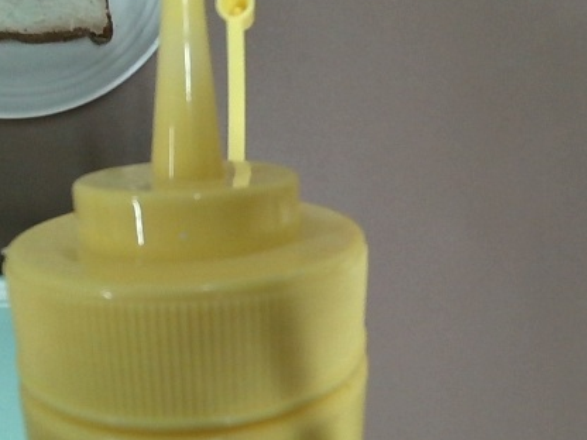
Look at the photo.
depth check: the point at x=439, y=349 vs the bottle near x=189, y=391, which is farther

The point at x=439, y=349

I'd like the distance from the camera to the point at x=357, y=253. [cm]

About 15.2 centimetres

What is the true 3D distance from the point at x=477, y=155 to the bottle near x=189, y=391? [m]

About 0.338 metres

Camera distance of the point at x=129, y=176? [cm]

About 9.4 centimetres

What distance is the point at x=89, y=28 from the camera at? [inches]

About 11.5 inches

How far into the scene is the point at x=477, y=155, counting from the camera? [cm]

About 37.5 centimetres

